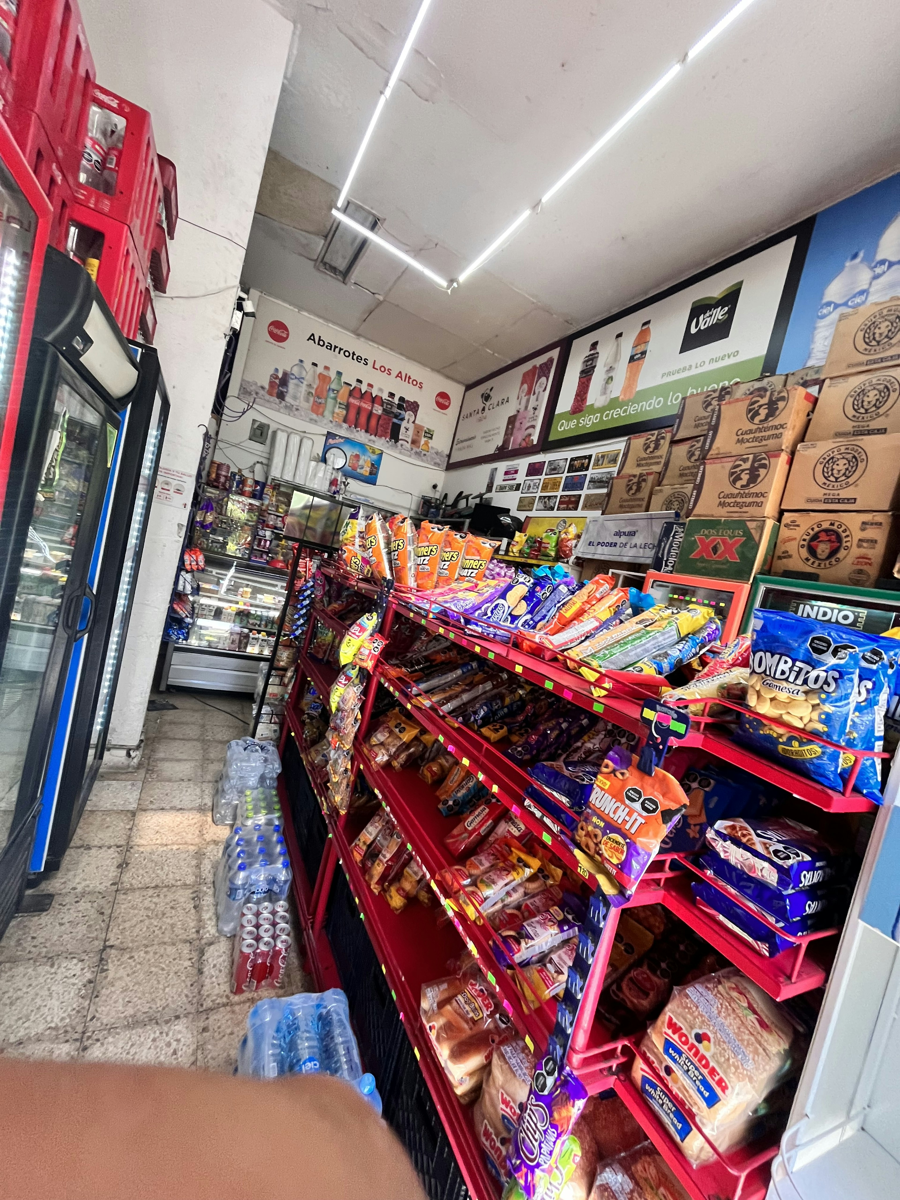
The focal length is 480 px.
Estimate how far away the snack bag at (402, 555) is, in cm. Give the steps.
Edges: (400, 514), (406, 587)
Real size ≈ 37.1 cm
Apparent size = √((406 − 400)² + (587 − 514)²) = 73 px
Depth = focal length × real size / apparent size = 480 × 37.1 / 73 = 243.9 cm
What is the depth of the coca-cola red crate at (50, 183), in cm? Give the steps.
Edges: (16, 110), (64, 251)
Real size ≈ 42.6 cm
Apparent size = √((64 − 16)² + (251 − 110)²) = 149 px
Depth = focal length × real size / apparent size = 480 × 42.6 / 149 = 137.2 cm
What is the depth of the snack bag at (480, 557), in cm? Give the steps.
Edges: (482, 538), (469, 580)
Real size ≈ 20.2 cm
Apparent size = √((482 − 469)² + (580 − 538)²) = 44 px
Depth = focal length × real size / apparent size = 480 × 20.2 / 44 = 220.4 cm
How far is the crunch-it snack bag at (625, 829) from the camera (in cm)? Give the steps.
Edges: (659, 767), (599, 862)
Real size ≈ 21.0 cm
Apparent size = √((659 − 599)² + (862 − 767)²) = 112 px
Depth = focal length × real size / apparent size = 480 × 21.0 / 112 = 90.0 cm
